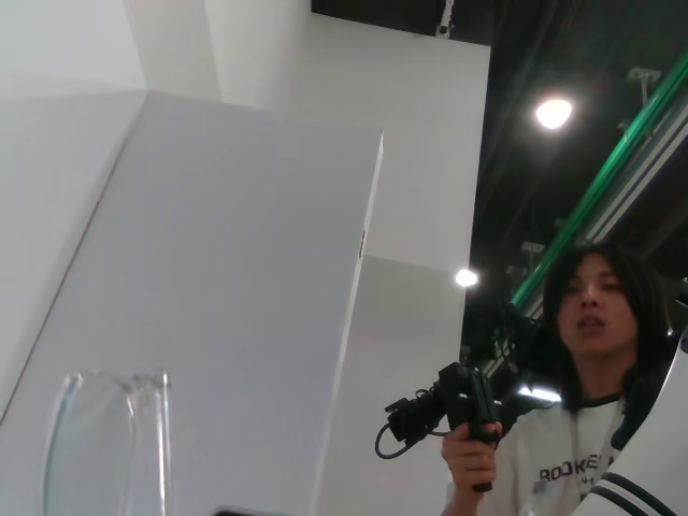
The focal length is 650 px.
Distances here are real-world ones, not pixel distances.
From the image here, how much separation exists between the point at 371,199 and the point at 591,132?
2924 millimetres

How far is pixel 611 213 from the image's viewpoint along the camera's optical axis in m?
2.948

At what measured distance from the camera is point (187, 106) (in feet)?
3.389

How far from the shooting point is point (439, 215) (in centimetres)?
209.1

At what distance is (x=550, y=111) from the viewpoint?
3.351 m

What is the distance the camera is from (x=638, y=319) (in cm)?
108.6

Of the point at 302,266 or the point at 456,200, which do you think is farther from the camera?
the point at 456,200

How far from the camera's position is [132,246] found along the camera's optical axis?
91.6cm

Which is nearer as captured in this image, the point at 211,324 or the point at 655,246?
the point at 211,324

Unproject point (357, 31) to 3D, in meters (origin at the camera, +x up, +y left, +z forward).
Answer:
(0.855, -0.076, 2.448)

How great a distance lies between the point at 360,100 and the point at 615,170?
1.282 metres

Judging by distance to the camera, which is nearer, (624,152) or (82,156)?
(82,156)

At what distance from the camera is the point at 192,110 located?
103.1 cm

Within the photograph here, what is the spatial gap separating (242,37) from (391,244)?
30.52 inches

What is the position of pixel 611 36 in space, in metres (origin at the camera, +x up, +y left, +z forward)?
(1.038, -1.261, 3.044)

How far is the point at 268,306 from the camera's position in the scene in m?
0.894

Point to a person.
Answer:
[587, 387]

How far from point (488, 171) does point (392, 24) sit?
1.702 metres
